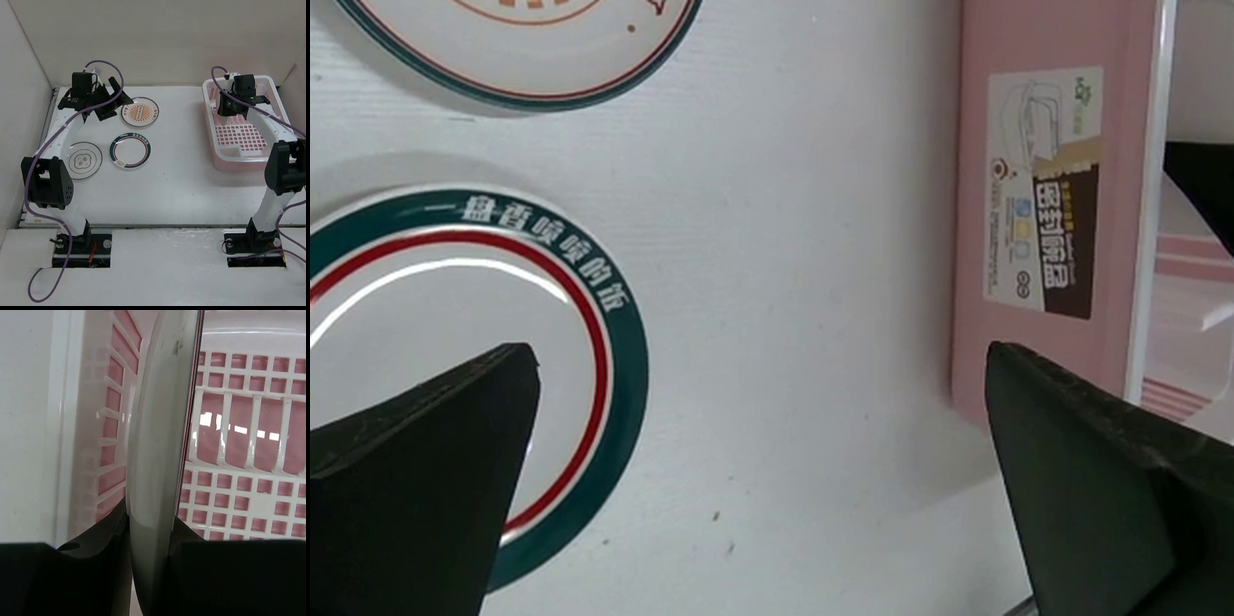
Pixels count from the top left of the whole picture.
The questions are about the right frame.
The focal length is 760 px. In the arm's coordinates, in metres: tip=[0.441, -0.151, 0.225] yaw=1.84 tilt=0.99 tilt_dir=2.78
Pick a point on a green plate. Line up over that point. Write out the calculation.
Green plate: at (415, 312)
Where the gripper would land: (427, 263)
Offset right in the picture ~ -0.005 m
Offset up in the picture ~ -0.019 m
Picture right, in the arm's axes = (cos(yaw), sin(yaw)) = (cos(1.84), sin(1.84)) = (-0.266, 0.964)
Picture up, in the arm's axes = (-sin(yaw), cos(yaw)) = (-0.964, -0.266)
Move = offset right * picture right + offset up * picture up = -0.005 * (-0.266, 0.964) + (-0.019) * (-0.964, -0.266) = (0.020, 0.000) m
Target = tip + move = (0.441, -0.151) + (0.020, 0.000) = (0.461, -0.151) m
Length of the move = sqrt(0.020**2 + 0.000**2) = 0.02000 m
Already lined up (within 0.02 m)? 0.02000 >= 0.02, so no
